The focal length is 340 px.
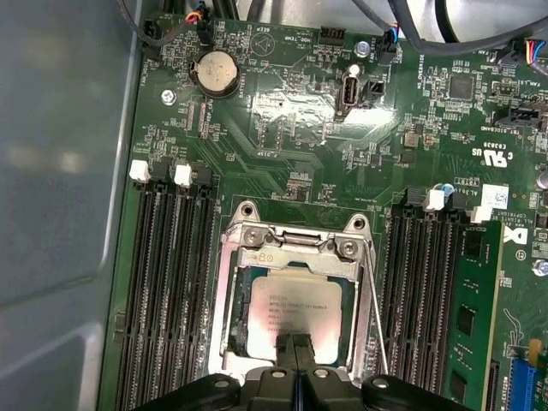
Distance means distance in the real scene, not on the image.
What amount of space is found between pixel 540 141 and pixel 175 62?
0.188 metres

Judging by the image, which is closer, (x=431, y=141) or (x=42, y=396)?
(x=42, y=396)

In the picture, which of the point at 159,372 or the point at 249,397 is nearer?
the point at 249,397

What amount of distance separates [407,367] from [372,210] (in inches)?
3.09

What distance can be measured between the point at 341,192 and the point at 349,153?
0.065 ft

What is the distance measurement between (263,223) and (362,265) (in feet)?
0.170

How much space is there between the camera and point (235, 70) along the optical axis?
0.543 ft

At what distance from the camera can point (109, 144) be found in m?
0.157

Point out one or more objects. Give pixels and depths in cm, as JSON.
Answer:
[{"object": "green memory stick", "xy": [475, 318], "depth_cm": 14.4}, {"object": "cpu", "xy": [291, 306], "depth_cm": 15.9}, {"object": "metal-framed socket", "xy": [295, 244], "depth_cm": 16.4}]

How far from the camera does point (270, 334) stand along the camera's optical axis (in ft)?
0.523

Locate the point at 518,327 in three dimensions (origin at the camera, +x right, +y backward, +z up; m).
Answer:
(0.122, -0.166, -0.059)

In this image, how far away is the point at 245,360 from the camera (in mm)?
156

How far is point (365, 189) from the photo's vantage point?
16.9cm

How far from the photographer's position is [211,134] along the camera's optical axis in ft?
0.560

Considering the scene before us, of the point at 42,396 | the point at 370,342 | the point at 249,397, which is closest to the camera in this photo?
the point at 249,397

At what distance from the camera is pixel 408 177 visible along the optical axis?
0.555 feet

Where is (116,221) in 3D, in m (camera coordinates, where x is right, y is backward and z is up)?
(-0.077, -0.167, -0.006)

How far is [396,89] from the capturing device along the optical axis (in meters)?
0.170
